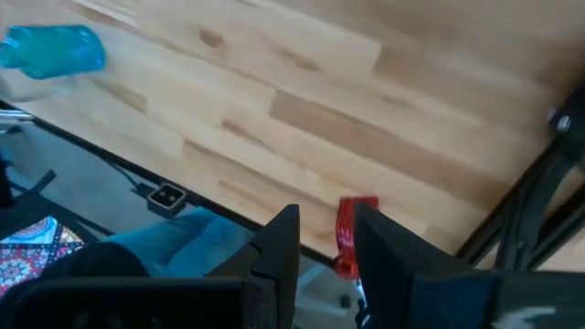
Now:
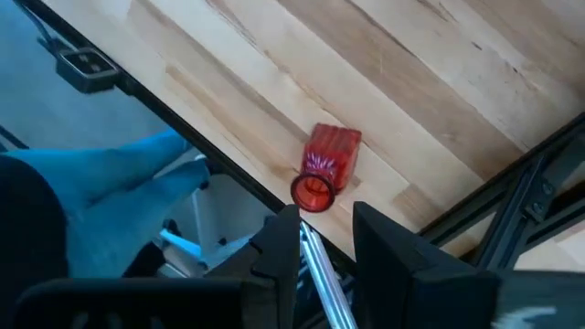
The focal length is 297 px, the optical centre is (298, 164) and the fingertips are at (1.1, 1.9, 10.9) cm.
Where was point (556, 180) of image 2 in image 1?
[539, 209]
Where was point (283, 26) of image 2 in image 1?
[294, 137]
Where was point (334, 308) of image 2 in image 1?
out of view
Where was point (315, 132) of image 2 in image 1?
[341, 204]
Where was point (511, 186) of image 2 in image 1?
[507, 217]
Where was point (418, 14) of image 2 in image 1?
[389, 108]
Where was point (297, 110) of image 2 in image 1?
[322, 191]
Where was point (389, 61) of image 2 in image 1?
[380, 144]
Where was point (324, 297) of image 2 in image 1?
out of view
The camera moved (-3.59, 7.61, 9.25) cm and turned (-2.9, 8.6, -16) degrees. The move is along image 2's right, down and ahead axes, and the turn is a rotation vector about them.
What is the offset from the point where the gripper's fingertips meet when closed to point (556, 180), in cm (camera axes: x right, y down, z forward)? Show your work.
Match in image 1: (539, 209)
Lens distortion: small
Without the rotation = (539, 209) rotated by (2.9, -8.6, 16) degrees = (454, 242)
Parallax in x = 454 − 556 = -102 px
Pixels from centre = 454 − 298 = 156 px
Depth = (focal length × move right − pixels from centre × move ahead) / parallax = (297 × (-3.59) − 156 × 9.25) / (-102) = (-1066.23 − 1443) / (-102) = -2509.23 / (-102) = 24.6 cm
Right of the camera ≈ 21.6 cm
Down from the camera ≈ 1.4 cm
Offset = (right, down, depth) − fingertips = (21.6, 1.4, 24.6) − (1.1, 1.9, 10.9) = (20.5, -0.5, 13.7) cm
Between the fingers? no
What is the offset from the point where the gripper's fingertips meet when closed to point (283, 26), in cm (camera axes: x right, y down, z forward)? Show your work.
Match in image 1: (294, 137)
Lens distortion: small
Without the rotation = (294, 137) rotated by (2.9, -8.6, 16) degrees = (259, 115)
Parallax in y = 115 − 26 = 89 px
Pixels from centre = 115 − 164 = -49 px
Depth = (focal length × move down − pixels from centre × move ahead) / parallax = (297 × 7.61 − (-49) × 9.25) / 89 = (2260.17 − (-453.25)) / 89 = 2713.42 / 89 = 30.5 cm
Right of the camera ≈ -1.5 cm
Down from the camera ≈ -14.3 cm
Offset = (right, down, depth) − fingertips = (-1.5, -14.3, 30.5) − (1.1, 1.9, 10.9) = (-2.6, -16.2, 19.6) cm
Between the fingers? no
